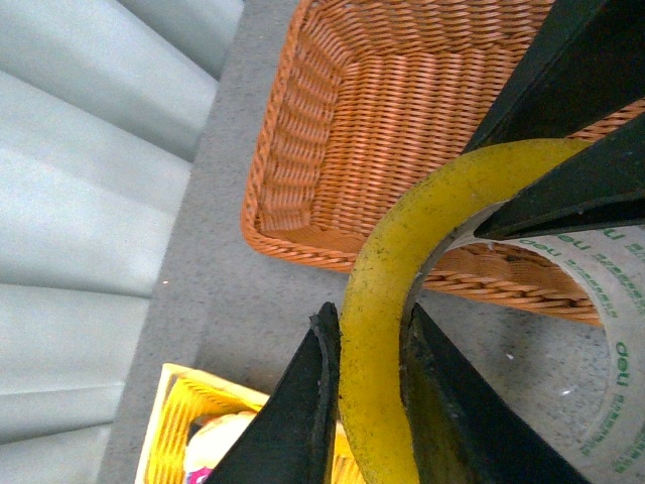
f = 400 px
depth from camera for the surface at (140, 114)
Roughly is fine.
Approx. 43 cm.

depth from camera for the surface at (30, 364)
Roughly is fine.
Approx. 35 cm.

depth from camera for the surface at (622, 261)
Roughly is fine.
Approx. 11 cm.

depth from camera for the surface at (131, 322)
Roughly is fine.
Approx. 44 cm.

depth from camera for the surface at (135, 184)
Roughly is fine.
Approx. 42 cm.

